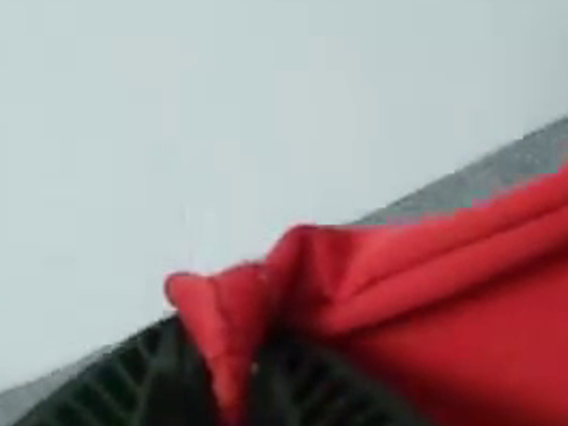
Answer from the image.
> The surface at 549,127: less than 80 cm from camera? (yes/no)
yes
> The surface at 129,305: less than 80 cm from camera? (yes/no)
yes
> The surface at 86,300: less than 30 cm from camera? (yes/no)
no
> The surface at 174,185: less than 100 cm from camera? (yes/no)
yes
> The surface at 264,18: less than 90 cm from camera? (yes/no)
yes
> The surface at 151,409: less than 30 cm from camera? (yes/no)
yes
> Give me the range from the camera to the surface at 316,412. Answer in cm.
around 11.4 cm
